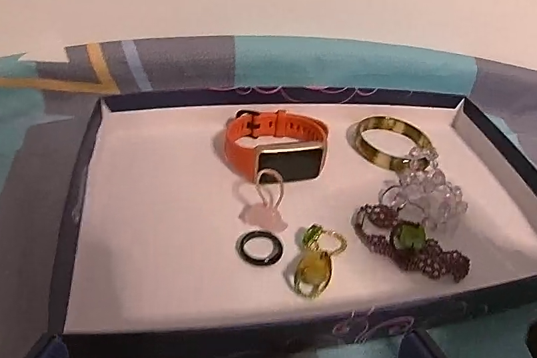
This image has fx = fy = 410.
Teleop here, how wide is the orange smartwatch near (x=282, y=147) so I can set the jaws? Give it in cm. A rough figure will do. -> 6
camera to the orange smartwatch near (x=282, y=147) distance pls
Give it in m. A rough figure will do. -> 0.23
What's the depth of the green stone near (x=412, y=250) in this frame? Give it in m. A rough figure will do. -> 0.21
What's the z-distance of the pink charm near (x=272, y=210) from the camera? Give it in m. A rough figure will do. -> 0.22
